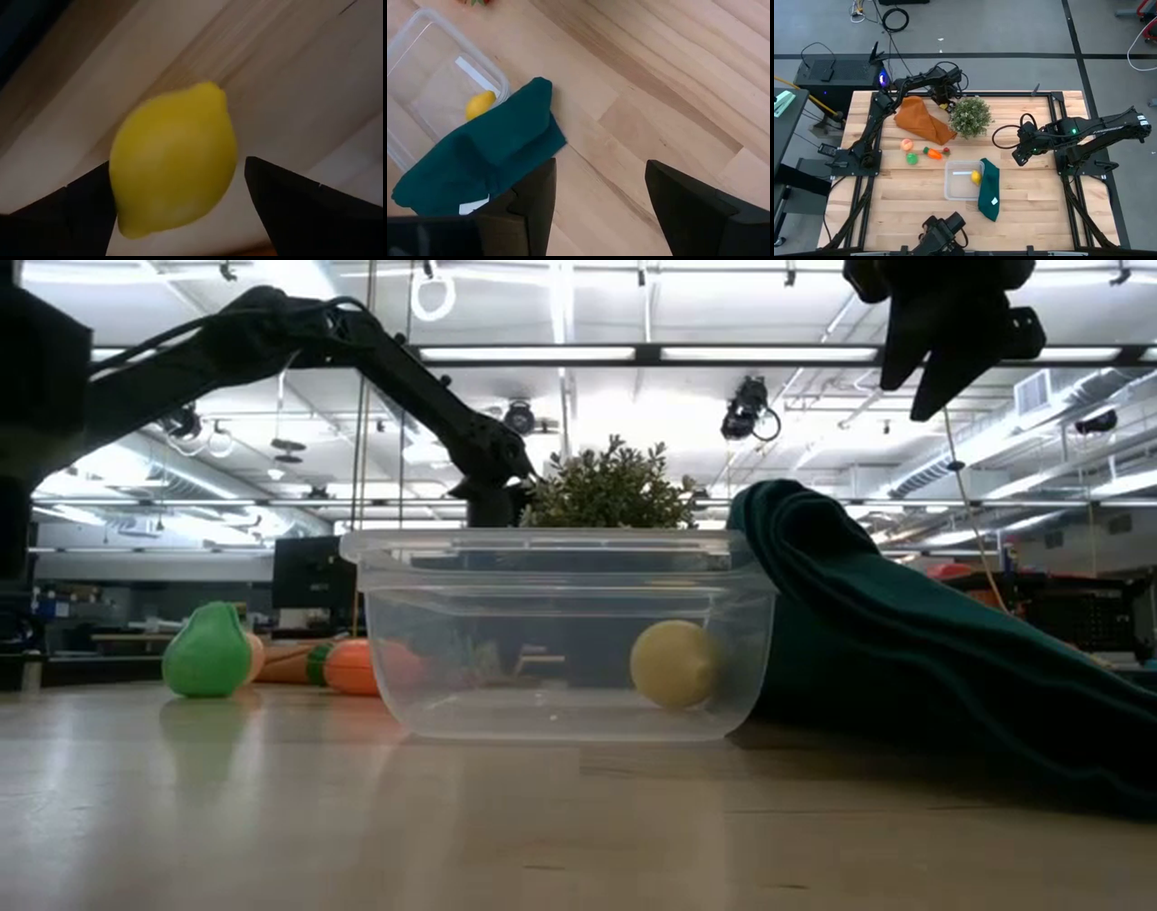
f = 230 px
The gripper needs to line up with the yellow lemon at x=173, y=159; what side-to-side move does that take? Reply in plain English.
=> The left/right displacement of the yellow lemon at x=173, y=159 relative to the tool tip is 7 millimetres to the left.
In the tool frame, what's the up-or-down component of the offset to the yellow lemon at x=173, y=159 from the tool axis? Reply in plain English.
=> Seen from the wrist camera, the yellow lemon at x=173, y=159 sits off the gripper axis vertically, at 19 millimetres up.
